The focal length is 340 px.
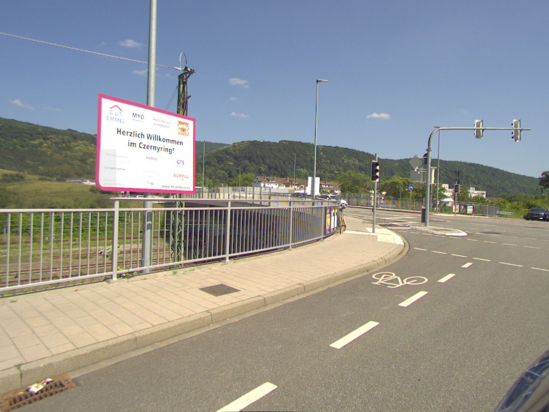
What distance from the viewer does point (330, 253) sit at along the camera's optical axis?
28.6 ft

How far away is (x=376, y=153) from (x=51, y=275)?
34.7 meters

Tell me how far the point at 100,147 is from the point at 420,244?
10165 mm

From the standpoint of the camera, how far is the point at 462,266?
26.2 ft

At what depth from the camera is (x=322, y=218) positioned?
37.5 feet

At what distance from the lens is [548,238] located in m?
14.3

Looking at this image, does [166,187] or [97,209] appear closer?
[97,209]

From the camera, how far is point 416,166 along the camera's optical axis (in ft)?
60.2

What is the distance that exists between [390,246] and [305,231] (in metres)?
2.65

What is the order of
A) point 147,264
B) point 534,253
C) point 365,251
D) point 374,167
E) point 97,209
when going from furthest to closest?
point 147,264 > point 374,167 > point 534,253 > point 365,251 > point 97,209

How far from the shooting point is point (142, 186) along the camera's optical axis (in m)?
6.02

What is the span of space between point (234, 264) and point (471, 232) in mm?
32569

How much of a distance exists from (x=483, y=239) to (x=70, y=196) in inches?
553

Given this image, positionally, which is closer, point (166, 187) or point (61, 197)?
point (61, 197)

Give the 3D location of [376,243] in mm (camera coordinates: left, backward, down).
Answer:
(-3218, -10867, 1146)

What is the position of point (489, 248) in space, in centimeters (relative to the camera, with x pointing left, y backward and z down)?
(-676, -1097, 128)

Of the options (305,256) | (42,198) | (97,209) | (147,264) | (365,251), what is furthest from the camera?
(147,264)

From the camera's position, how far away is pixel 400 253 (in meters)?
9.89

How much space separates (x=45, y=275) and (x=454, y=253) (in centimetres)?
3795

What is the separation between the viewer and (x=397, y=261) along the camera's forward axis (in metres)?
8.63

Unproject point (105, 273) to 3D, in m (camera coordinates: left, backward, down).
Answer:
(18.57, -36.79, 7.09)

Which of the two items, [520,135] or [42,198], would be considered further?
[520,135]

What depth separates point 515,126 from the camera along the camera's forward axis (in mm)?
20721
